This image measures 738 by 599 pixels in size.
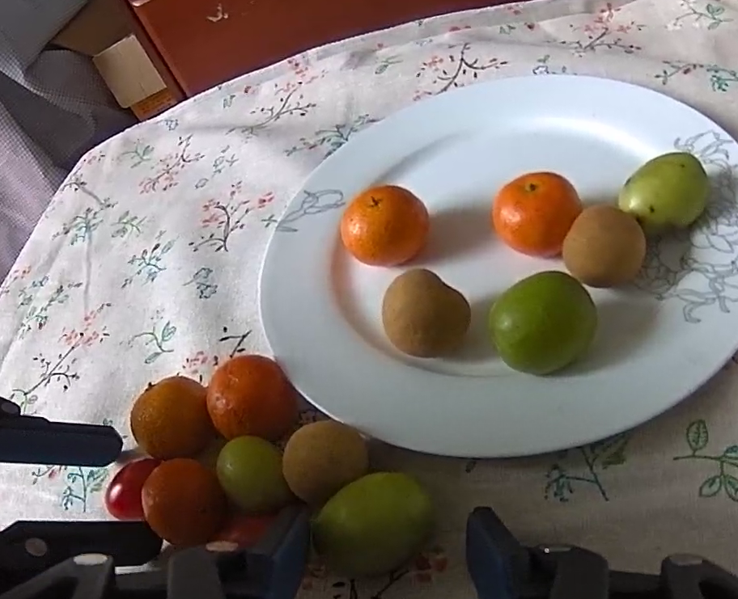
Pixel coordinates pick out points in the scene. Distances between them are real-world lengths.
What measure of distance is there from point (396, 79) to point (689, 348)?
24.5 cm

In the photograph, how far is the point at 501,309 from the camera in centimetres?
17.7

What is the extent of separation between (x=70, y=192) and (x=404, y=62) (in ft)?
0.91

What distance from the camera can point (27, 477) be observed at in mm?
246

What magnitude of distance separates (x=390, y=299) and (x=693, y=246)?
0.11 m

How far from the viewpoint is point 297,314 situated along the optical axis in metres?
0.23

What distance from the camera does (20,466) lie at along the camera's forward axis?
25.2 centimetres

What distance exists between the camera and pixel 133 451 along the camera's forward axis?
0.23 meters

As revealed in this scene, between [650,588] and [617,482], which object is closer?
[650,588]

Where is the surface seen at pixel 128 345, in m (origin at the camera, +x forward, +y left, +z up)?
(0.282, 0.120, -0.021)

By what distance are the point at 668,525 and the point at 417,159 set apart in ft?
0.65

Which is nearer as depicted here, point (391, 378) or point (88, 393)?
point (391, 378)

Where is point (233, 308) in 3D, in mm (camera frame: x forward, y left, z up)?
(266, 61, -3)

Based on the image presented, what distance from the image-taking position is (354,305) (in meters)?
0.23

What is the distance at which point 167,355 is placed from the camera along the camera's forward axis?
0.27m

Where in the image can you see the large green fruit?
(542, 322)

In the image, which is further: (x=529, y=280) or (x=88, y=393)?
(x=88, y=393)

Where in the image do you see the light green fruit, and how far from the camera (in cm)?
(373, 523), 15.1 cm

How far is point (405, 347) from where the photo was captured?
19.7 cm
